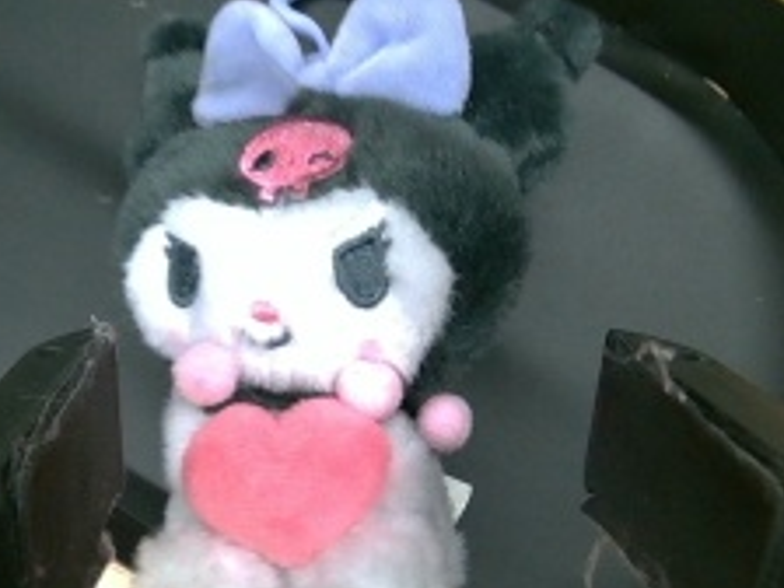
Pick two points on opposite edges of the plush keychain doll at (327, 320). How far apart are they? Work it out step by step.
Real size ≈ 6.3 cm
Endpoints: (125, 277), (477, 353)
Size in pixels = √((477 − 125)² + (353 − 277)²) = 360 px
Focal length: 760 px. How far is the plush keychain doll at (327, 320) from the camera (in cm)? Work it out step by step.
Distance = focal length × real size / size in pixels = 760 × 6.3 / 360 = 13.3 cm
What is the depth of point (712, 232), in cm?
16.6
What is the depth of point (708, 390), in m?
0.081
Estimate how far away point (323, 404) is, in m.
0.118
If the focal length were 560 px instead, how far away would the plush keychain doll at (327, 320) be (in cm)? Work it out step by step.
Distance = focal length × real size / size in pixels = 560 × 6.3 / 360 = 9.8 cm
